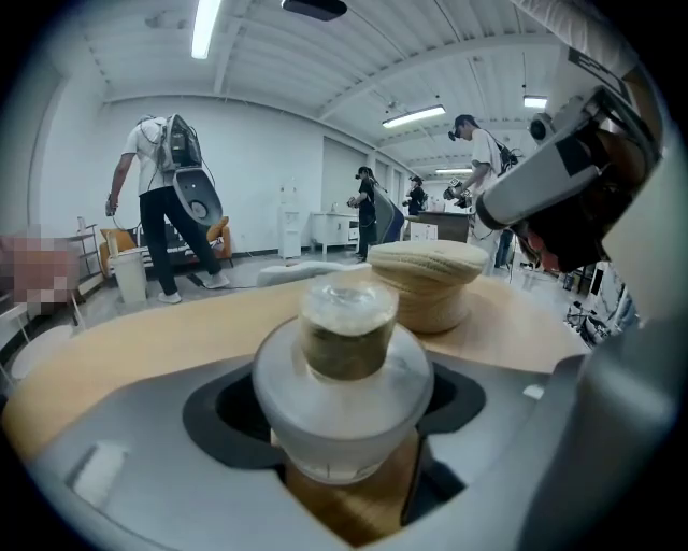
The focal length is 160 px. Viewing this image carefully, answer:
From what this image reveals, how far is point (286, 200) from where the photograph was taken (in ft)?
7.856

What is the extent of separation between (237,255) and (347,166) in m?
3.258

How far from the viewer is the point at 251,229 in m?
2.563

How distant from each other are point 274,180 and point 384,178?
3.483 m

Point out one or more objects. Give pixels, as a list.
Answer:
- container [346,377]

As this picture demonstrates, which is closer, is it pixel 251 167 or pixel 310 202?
pixel 251 167

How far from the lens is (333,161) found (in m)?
3.324

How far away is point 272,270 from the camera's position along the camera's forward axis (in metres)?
0.712

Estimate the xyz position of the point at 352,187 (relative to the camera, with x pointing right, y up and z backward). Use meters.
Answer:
(0.258, 2.203, -3.870)

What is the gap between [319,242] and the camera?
126.33 inches

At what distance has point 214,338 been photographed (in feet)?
0.507

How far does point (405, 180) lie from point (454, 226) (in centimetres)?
502.2

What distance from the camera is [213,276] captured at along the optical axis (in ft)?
4.172

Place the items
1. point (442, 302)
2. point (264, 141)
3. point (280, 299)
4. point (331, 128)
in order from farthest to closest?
point (331, 128), point (264, 141), point (280, 299), point (442, 302)

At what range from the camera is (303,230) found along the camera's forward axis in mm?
3241

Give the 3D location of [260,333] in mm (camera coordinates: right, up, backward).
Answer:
(-97, -71, -177)

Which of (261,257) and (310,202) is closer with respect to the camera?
(261,257)

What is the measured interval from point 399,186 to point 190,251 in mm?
5891
